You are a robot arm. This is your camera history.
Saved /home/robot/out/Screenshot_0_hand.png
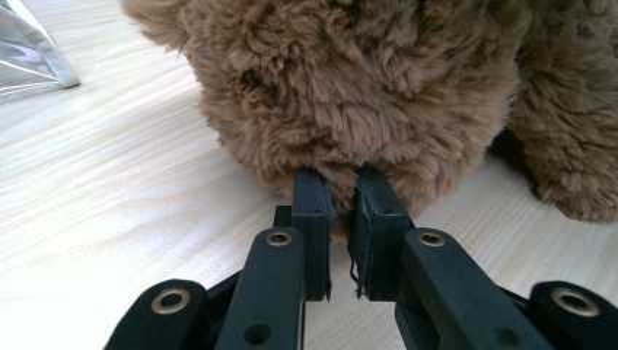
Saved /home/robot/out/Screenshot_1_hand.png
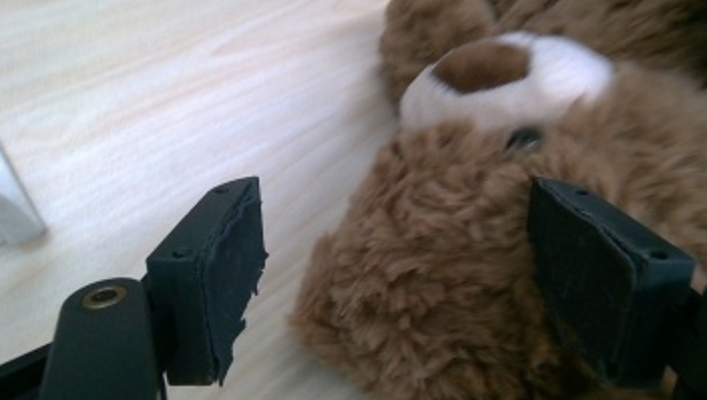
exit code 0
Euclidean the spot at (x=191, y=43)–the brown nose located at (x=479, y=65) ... 13.7 cm.
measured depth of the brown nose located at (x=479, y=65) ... 14.5 cm.
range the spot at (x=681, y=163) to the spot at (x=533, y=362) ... 5.8 cm.
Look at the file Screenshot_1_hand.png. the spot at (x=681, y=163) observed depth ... 9.9 cm.
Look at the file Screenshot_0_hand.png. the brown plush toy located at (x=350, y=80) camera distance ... 9.8 cm.
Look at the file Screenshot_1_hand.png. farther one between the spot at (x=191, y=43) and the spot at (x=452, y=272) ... The spot at (x=191, y=43).
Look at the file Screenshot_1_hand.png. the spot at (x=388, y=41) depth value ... 21.3 cm.
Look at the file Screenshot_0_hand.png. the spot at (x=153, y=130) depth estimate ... 18.5 cm.
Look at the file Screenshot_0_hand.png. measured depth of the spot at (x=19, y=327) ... 10.9 cm.
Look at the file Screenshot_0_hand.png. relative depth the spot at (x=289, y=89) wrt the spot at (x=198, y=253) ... -4.6 cm.
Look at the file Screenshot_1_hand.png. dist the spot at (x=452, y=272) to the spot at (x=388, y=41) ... 14.5 cm.
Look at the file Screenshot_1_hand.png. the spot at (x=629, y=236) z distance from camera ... 7.3 cm.
